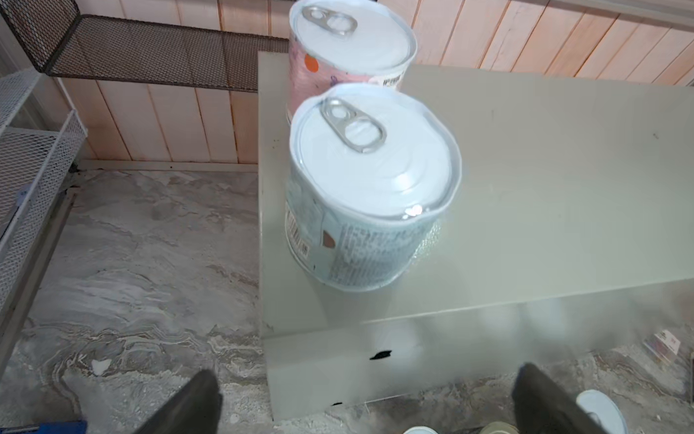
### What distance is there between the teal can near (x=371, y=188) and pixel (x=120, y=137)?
I get 62.8 centimetres.

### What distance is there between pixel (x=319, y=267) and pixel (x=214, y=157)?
I get 56.2 centimetres.

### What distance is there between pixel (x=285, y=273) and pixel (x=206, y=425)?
I get 8.3 centimetres.

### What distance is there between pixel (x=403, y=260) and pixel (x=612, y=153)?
I get 24.0 centimetres.

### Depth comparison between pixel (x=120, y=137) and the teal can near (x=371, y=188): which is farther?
Pixel (x=120, y=137) is the more distant one.

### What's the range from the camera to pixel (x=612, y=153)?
Its depth is about 27.0 centimetres.

